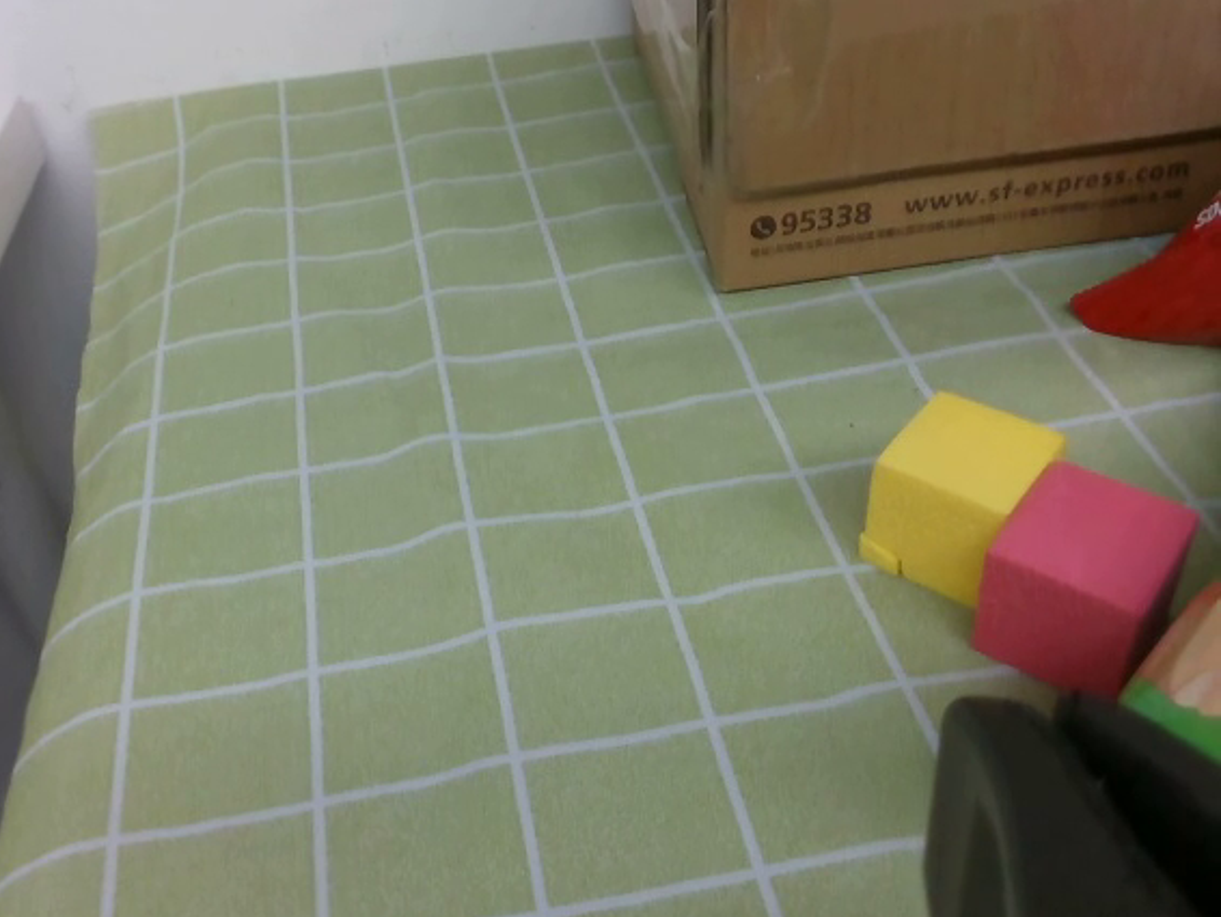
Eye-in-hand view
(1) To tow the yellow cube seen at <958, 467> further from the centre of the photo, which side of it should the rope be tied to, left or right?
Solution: right
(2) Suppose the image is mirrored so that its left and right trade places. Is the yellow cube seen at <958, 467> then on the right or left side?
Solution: left
